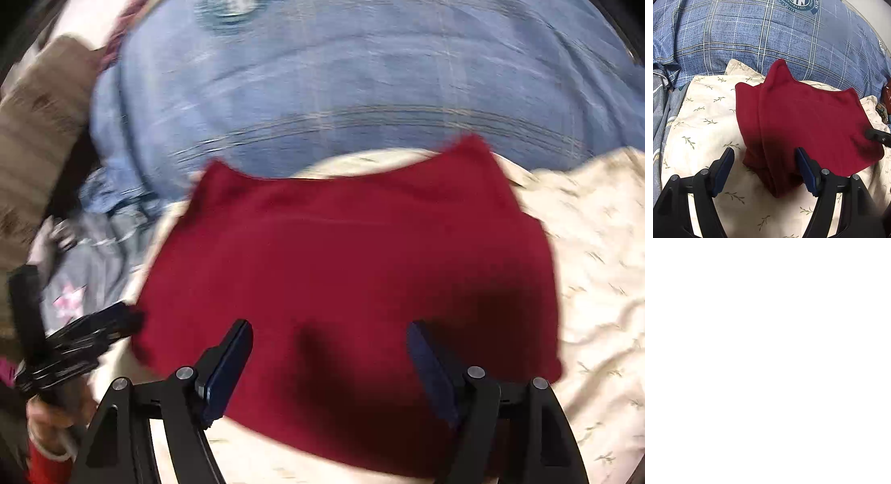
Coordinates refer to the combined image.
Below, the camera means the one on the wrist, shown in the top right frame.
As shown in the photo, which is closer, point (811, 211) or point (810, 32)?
point (811, 211)

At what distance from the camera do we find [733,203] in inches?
3.90

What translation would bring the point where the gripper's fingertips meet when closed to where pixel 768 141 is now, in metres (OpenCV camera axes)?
(0.004, -0.008, 0.005)

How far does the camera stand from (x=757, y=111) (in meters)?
0.156

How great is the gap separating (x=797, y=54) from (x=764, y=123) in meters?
0.244

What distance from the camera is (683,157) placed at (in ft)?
0.373

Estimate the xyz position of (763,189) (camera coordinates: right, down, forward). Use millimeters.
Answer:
(-10, 89, 123)

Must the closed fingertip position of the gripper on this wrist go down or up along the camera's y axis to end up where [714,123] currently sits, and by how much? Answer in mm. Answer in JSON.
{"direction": "up", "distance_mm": 29}

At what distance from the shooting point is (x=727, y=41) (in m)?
0.218

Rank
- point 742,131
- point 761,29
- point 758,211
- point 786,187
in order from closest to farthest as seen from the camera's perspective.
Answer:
1. point 758,211
2. point 786,187
3. point 742,131
4. point 761,29

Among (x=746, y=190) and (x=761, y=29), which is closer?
(x=746, y=190)

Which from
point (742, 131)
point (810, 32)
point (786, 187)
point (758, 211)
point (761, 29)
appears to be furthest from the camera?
point (810, 32)

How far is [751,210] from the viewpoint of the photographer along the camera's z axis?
9.9cm

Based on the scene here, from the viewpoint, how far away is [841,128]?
0.639ft

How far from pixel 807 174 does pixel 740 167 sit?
9.2cm

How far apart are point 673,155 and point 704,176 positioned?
0.103 m

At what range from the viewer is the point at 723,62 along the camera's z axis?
245 mm

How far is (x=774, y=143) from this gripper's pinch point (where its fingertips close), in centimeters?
1.4

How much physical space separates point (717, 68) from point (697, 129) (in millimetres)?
190

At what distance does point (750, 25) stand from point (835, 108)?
0.970 feet

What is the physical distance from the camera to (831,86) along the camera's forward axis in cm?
35.6

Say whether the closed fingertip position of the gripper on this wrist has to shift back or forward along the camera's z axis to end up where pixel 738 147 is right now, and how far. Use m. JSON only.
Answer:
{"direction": "forward", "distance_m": 0.024}

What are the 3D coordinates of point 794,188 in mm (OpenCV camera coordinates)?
(31, 93, 128)

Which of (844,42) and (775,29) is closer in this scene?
(775,29)

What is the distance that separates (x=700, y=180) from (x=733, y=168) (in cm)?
7.7

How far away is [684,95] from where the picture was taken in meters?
0.196

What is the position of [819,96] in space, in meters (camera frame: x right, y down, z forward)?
(0.110, -0.053, 0.242)
